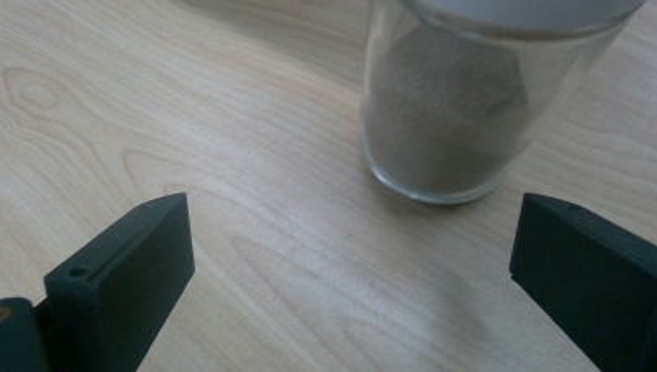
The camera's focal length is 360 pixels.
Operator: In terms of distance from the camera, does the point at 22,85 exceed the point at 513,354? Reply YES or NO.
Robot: YES
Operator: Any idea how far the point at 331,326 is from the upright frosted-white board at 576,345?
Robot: not visible
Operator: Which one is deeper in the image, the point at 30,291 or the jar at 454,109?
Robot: the point at 30,291
